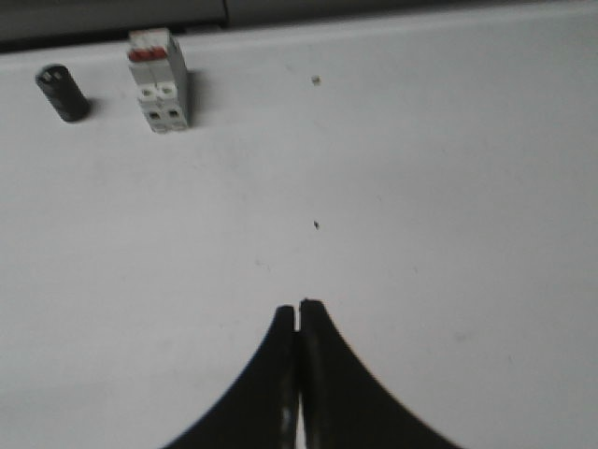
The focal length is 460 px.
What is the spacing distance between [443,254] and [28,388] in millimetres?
319

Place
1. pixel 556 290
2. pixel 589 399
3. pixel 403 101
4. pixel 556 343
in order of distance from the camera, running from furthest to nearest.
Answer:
1. pixel 403 101
2. pixel 556 290
3. pixel 556 343
4. pixel 589 399

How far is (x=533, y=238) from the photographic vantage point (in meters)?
0.372

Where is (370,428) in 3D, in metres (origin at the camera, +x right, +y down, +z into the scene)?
(0.010, 0.030, 0.064)

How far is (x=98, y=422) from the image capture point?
0.310 m

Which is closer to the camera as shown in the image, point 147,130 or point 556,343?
point 556,343

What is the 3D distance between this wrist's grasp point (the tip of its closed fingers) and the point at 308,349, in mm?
27

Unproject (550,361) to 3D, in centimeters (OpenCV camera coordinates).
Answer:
(17.5, 10.1, 31.9)

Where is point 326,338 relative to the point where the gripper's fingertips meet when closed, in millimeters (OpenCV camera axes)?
(3, -7, -24)

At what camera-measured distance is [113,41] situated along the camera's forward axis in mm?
534

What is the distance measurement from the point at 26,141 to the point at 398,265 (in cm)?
36.9

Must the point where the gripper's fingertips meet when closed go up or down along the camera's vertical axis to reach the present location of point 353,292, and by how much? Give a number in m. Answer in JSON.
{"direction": "down", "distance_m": 0.028}

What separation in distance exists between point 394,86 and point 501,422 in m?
0.317

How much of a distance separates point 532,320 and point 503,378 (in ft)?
0.166

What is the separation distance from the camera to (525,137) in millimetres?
430

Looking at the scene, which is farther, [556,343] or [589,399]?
[556,343]

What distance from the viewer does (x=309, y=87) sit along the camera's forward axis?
47.6cm

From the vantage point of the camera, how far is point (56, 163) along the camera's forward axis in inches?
17.07

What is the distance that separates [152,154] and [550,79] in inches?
15.79

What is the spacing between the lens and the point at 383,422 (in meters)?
0.065

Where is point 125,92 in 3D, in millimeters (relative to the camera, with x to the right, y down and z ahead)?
(-177, -126, 481)

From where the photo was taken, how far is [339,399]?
0.072m

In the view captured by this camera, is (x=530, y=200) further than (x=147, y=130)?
No

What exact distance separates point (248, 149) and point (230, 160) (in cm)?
2.1

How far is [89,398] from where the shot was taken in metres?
0.319

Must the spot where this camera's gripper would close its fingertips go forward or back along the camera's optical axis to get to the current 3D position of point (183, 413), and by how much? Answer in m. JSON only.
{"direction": "forward", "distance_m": 0.194}

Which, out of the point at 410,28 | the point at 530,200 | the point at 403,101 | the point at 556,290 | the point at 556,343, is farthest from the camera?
the point at 410,28
